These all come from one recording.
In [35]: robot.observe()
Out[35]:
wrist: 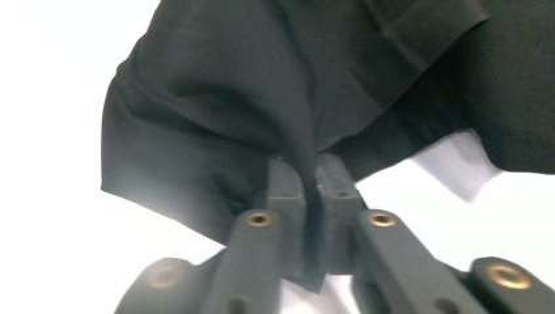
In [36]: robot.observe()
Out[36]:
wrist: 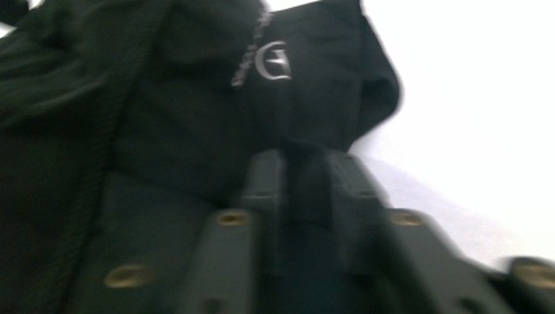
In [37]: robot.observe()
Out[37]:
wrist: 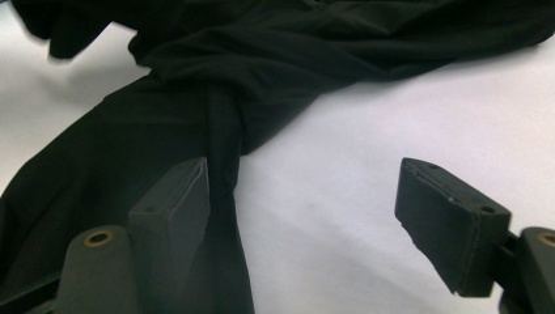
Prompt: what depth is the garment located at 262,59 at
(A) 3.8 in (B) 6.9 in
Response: B

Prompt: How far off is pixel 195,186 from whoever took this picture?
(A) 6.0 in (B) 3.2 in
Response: B

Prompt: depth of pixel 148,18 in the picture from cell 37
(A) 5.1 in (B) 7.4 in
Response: B

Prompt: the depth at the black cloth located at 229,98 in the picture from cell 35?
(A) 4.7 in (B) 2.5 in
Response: A

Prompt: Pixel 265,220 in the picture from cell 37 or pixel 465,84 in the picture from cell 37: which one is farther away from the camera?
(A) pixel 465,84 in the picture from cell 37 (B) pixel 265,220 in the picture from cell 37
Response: A

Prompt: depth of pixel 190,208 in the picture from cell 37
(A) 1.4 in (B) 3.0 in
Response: B

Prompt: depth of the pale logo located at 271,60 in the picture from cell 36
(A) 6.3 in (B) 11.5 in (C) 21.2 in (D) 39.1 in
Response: A

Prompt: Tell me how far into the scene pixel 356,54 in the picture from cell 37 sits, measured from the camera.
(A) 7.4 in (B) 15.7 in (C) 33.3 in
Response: A

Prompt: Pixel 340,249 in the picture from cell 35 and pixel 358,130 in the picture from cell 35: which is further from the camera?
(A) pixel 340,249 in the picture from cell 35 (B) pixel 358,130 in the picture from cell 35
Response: B

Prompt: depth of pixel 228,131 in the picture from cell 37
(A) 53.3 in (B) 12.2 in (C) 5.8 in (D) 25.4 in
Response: C

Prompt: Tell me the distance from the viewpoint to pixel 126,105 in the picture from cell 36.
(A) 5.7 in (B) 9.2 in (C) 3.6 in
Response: A

